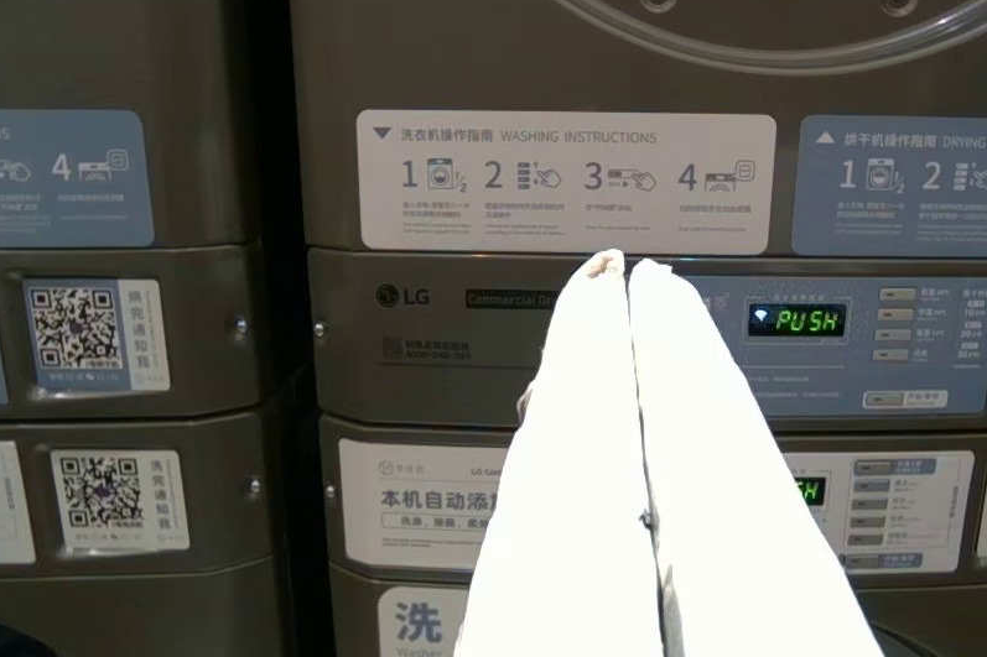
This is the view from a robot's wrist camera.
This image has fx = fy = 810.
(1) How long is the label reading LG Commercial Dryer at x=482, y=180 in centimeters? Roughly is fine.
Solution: roughly 29 centimetres
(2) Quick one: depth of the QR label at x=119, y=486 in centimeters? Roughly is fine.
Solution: roughly 63 centimetres
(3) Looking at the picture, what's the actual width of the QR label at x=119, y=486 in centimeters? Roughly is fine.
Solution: roughly 10 centimetres
